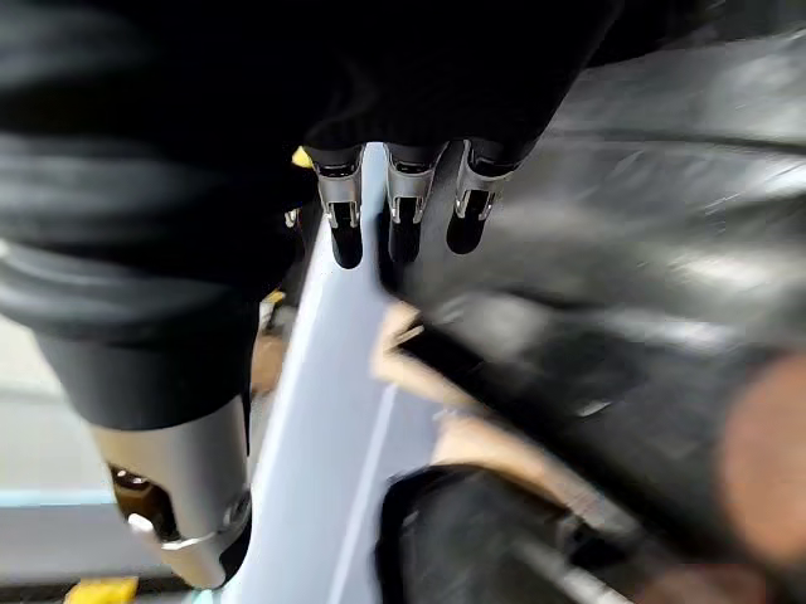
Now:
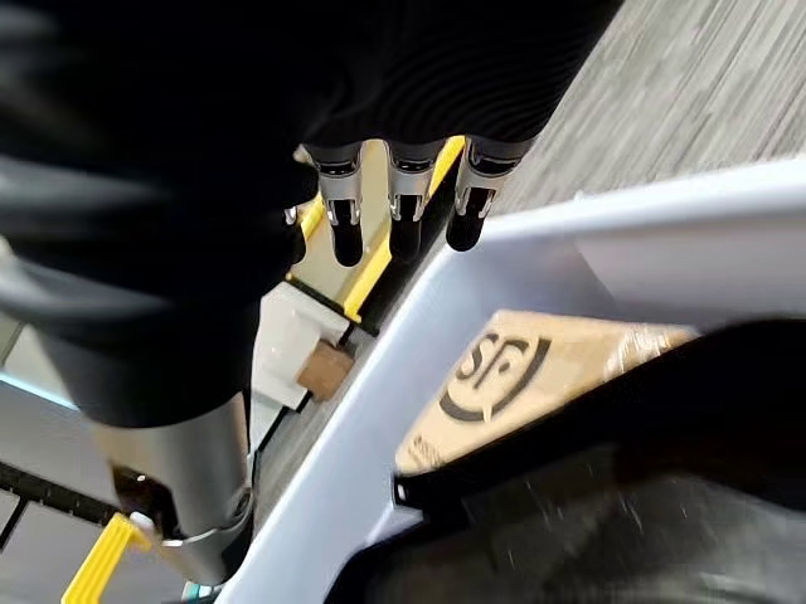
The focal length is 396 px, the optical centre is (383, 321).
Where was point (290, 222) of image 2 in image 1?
on the gripper
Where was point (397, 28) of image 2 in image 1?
on the gripper
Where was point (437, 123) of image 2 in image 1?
on the gripper
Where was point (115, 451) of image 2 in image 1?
on the gripper
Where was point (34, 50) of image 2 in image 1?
on the gripper
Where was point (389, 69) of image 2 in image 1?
on the gripper
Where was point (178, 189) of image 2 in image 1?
on the gripper
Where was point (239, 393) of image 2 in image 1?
on the gripper
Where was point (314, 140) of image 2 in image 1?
on the gripper
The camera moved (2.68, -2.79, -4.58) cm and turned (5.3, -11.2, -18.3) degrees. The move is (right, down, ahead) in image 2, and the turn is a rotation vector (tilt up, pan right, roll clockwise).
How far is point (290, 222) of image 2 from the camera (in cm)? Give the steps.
In image 1: it moves with the camera, so can't triangulate
Estimated depth: about 6.8 cm
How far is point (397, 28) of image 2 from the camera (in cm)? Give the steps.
In image 1: it moves with the camera, so can't triangulate
Estimated depth: about 5.6 cm
